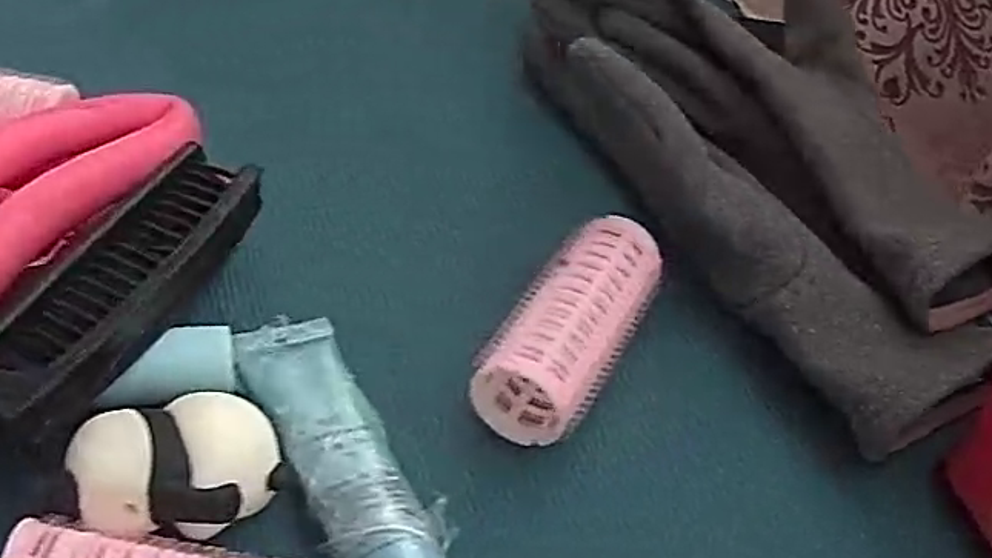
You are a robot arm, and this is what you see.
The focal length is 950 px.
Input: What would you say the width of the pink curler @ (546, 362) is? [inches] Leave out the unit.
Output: 1.1
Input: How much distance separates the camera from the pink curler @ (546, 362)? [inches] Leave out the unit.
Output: 8.8
